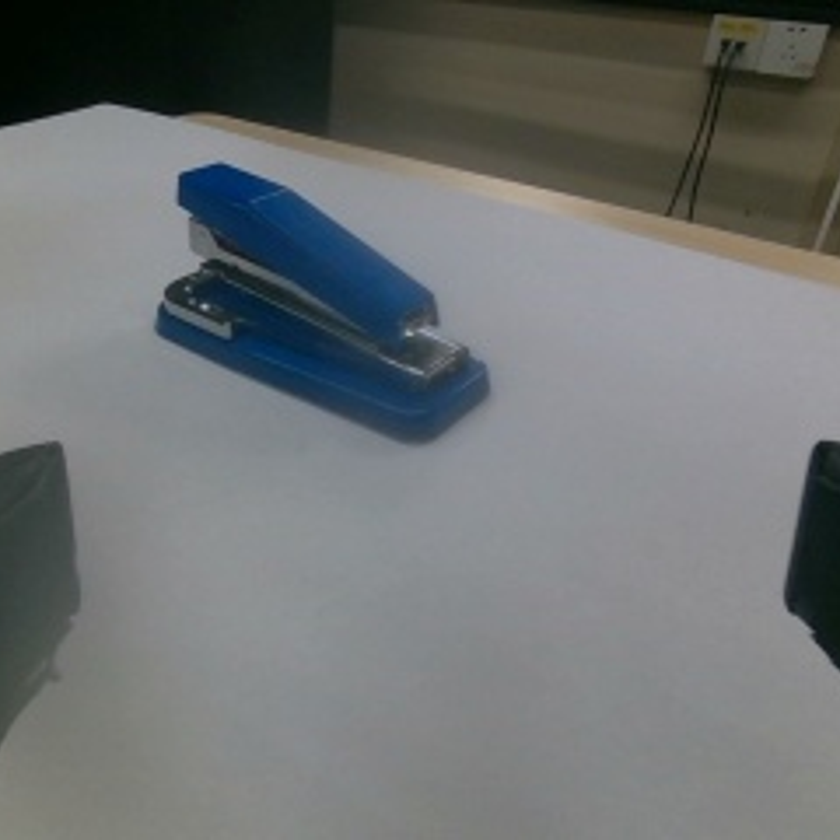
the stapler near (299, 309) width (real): 57 millimeters
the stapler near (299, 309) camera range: 275 millimeters
